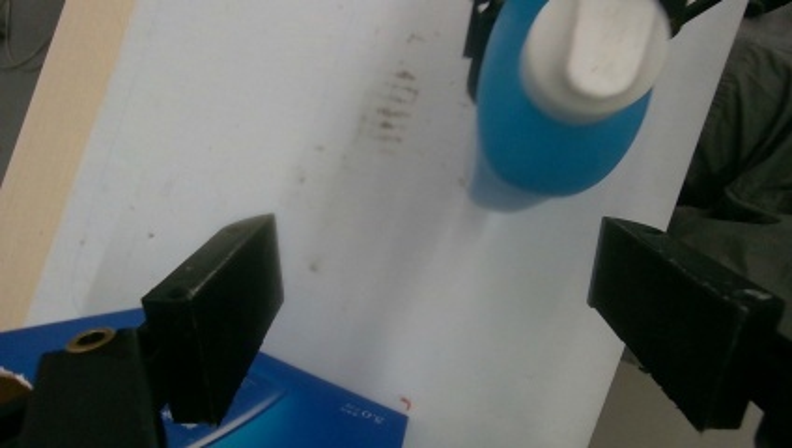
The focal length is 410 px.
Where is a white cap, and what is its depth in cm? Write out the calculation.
Location: (594, 49)
Opposite edges: (522, 61), (664, 61)
Apparent span = 664 - 522 = 142 px
Physical span: about 3.7 cm
Depth = focal length * physical span / apparent span = 410 * 3.7 / 142 = 10.7 cm
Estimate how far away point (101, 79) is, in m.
0.38
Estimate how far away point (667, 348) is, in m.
0.08
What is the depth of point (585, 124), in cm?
10.8
